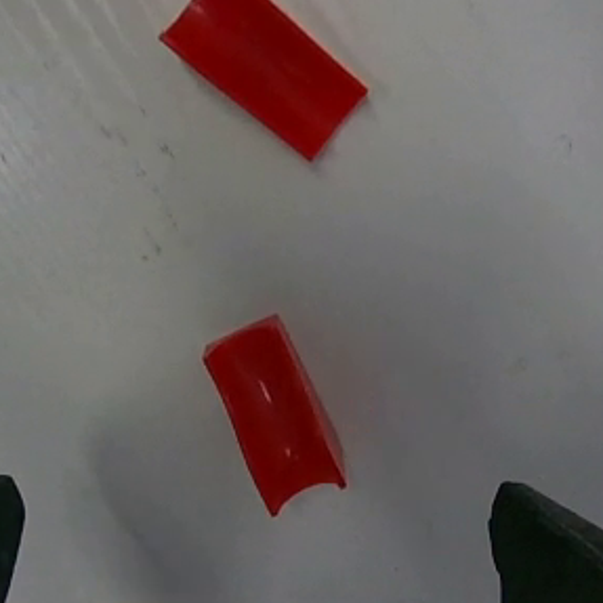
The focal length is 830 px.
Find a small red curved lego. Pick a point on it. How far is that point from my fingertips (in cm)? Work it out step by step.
Where the fingertips would meet: pixel (252, 497), depth: about 14.9 cm
Small red curved lego: pixel (274, 414), depth: about 16.0 cm
Forward = object depth - fingertip depth = 16.0 - 14.9 = 1.1 cm
Right of the fingertips: about 0.4 cm
Down from the fingertips: about -1.5 cm
Straight-line distance = sqrt(forward^2 + right^2 + down^2) = sqrt(1.1^2 + 0.4^2 + (-1.5)^2) = 1.9 cm
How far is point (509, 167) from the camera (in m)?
0.151
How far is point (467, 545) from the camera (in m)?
0.179
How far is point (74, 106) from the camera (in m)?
0.148
